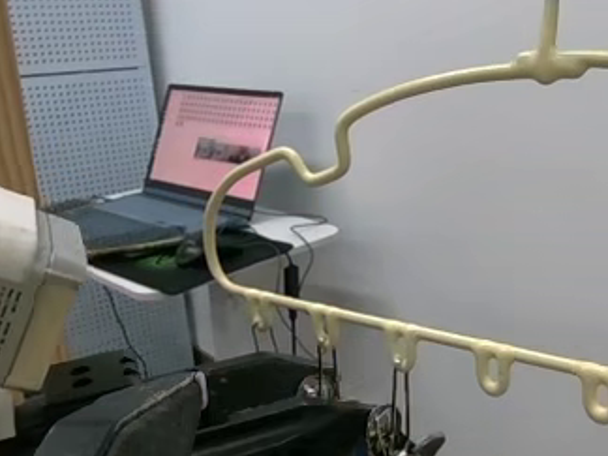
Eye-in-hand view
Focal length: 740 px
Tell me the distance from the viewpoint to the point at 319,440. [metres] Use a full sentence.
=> The distance between the lens and the point at 319,440 is 0.21 m.
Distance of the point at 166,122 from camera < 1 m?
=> no
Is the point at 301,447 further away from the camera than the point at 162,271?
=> no
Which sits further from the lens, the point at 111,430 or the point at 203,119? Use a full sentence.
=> Measured from the camera, the farther of the point at 203,119 and the point at 111,430 is the point at 203,119.
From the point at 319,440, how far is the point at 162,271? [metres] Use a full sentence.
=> The Euclidean distance from the point at 319,440 to the point at 162,271 measures 0.94 m.
